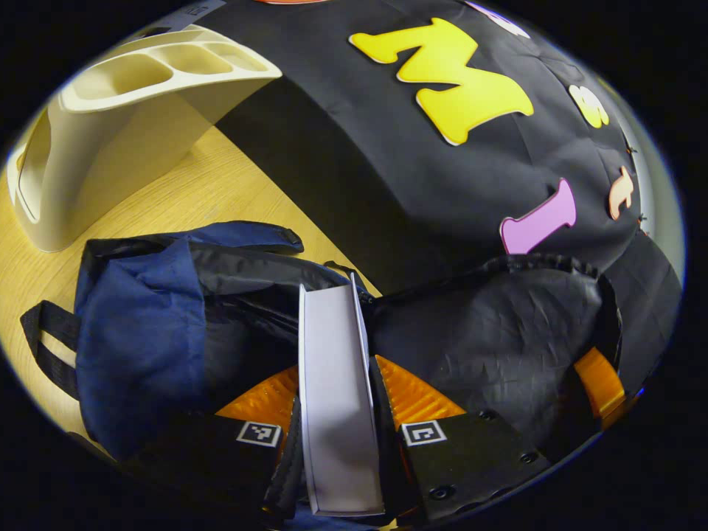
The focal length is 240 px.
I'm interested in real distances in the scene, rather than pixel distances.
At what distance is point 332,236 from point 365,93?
0.35 meters

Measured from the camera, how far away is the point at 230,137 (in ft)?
1.07

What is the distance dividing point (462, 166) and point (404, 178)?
122 mm

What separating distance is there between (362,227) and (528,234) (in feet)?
1.27

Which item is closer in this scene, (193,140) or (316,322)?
(316,322)

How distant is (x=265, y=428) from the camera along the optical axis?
0.06m

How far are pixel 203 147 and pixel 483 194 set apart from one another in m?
0.51

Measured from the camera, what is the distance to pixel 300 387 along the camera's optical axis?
0.324 feet

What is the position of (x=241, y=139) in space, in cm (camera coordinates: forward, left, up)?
(33.5, 20.5, 26.8)

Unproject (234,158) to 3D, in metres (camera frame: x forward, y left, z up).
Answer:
(0.324, 0.203, 0.210)

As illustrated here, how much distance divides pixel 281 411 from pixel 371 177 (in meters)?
0.41

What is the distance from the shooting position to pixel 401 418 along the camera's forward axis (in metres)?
0.07

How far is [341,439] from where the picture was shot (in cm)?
7.7

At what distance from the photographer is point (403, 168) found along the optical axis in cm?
38.3

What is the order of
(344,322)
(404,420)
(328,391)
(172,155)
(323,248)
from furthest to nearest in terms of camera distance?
(323,248)
(172,155)
(344,322)
(328,391)
(404,420)

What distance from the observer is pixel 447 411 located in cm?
7.4

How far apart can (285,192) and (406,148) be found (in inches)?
9.86

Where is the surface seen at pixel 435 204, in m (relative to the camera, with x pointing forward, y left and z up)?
(0.417, -0.158, 0.133)

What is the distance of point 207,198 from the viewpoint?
0.804ft

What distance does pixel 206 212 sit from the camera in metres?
0.24

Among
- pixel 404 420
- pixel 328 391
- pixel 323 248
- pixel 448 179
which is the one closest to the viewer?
pixel 404 420

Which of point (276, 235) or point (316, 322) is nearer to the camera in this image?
point (316, 322)

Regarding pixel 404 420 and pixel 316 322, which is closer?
pixel 404 420
